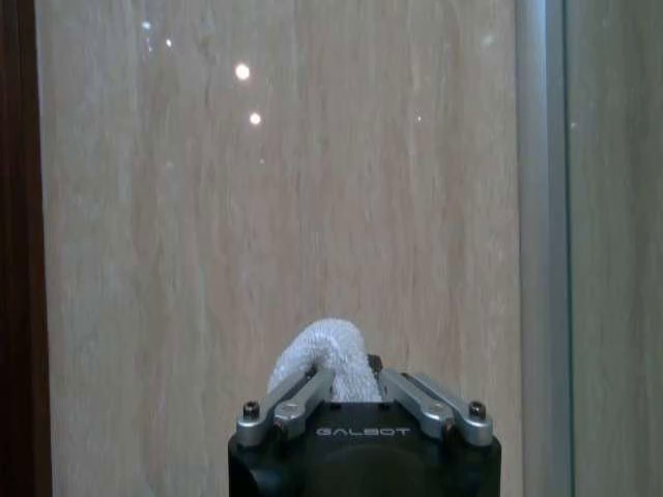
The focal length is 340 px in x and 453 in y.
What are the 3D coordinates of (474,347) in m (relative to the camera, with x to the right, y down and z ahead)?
(0.150, 0.073, 0.362)

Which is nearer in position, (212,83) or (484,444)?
(484,444)

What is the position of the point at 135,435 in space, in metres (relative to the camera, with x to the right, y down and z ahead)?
(-0.187, 0.125, 0.314)

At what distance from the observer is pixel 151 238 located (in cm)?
31.7

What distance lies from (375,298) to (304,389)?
0.208 meters

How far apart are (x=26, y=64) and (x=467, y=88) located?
1.376 ft

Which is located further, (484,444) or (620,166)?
(620,166)

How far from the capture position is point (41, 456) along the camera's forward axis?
0.977 ft

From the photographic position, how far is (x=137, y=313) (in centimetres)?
31.5

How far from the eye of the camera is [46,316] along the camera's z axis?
11.91 inches

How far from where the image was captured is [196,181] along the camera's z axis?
323 mm

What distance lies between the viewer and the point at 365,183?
0.346 metres

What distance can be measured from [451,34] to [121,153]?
345mm

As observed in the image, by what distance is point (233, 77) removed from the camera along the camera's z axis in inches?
12.95

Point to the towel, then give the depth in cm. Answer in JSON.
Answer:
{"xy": [325, 357], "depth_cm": 16.8}

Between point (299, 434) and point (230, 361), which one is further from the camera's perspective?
point (230, 361)

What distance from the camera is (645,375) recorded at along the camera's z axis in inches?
13.25

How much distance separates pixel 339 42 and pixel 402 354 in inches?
9.81
